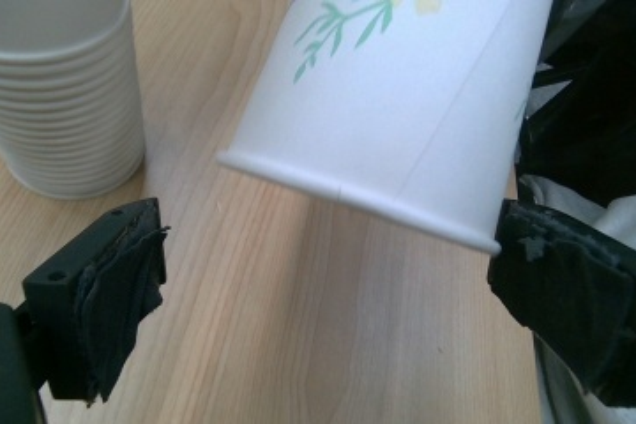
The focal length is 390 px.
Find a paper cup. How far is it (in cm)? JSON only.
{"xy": [382, 119], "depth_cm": 7.1}
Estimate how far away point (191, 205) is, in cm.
21.9
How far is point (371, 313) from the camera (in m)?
0.216
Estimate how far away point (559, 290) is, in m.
0.075
